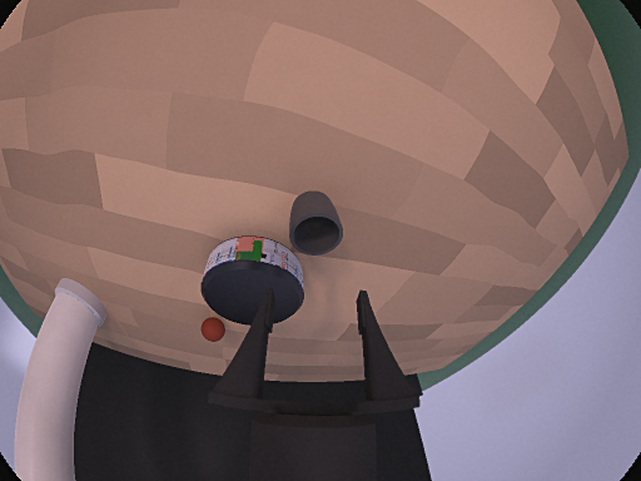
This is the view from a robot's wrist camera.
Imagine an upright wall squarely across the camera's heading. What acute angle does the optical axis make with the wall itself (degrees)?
41 degrees
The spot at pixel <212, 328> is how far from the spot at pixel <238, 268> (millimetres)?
124mm
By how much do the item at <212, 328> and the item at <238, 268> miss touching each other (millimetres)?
48mm
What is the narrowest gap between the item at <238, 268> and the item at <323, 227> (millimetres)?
21mm
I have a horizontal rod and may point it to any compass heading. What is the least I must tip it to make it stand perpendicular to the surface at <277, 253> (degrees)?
0 degrees
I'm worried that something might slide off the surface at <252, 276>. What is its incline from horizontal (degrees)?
1 degree
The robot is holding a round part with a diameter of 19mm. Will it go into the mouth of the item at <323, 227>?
Yep
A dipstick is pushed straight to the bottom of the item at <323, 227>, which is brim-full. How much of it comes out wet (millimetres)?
25mm
